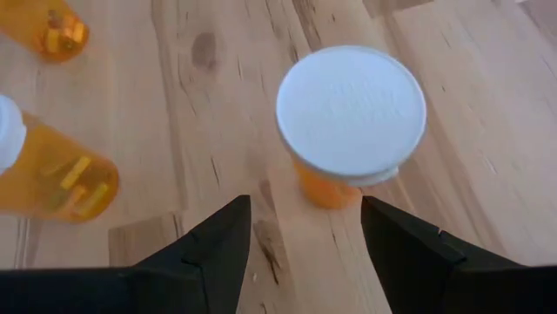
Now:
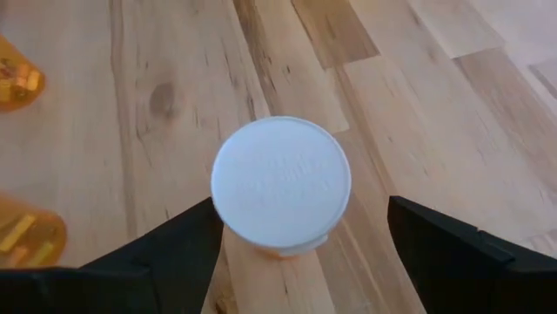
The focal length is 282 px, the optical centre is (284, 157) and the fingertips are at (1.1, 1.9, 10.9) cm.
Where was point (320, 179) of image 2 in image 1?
[391, 107]
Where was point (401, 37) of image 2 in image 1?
out of view
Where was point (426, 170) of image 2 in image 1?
[482, 120]
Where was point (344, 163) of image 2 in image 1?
[417, 91]
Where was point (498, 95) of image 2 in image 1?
out of view
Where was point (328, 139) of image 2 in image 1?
[397, 67]
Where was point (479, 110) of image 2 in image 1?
[549, 57]
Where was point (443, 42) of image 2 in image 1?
out of view
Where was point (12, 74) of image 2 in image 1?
[59, 25]
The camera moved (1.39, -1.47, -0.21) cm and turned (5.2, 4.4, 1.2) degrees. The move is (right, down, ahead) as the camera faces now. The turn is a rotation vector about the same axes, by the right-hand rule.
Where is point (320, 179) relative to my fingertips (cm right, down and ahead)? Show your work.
Same point in image 1: (391, 107)
Lens distortion: small
Without the rotation = (391, 107) rotated by (-5.2, -4.4, -1.2) degrees = (365, 132)
Parallax in y = 132 − 179 = -47 px
Pixels from centre = 132 − 157 = -25 px
Depth = (focal length × move down − pixels from centre × move ahead) / parallax = (282 × (-1.47) − (-25) × (-0.21)) / (-47) = (-414.54 − 5.25) / (-47) = -419.79 / (-47) = 8.9 cm
Right of the camera = (x − centre x) × depth / focal length = (320 − 284) × 8.9 / 282 = 1.1 cm
Down from the camera = (y − centre y) × depth / focal length = (179 − 157) × 8.9 / 282 = 0.7 cm
Offset = (right, down, depth) − fingertips = (1.1, 0.7, 8.9) − (1.1, 1.9, 10.9) = (0.0, -1.2, -2.0) cm
Is that point where the fingertips would close? maybe
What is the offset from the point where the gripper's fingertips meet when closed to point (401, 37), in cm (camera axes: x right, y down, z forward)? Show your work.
Same point in image 1: out of view, so can't triangulate
Depth ≈ 21.4 cm
Right of the camera ≈ 9.0 cm
Down from the camera ≈ -9.2 cm
Offset = (right, down, depth) − fingertips = (9.0, -9.2, 21.4) − (1.1, 1.9, 10.9) = (7.9, -11.1, 10.5) cm
Is that point where the fingertips would close? no
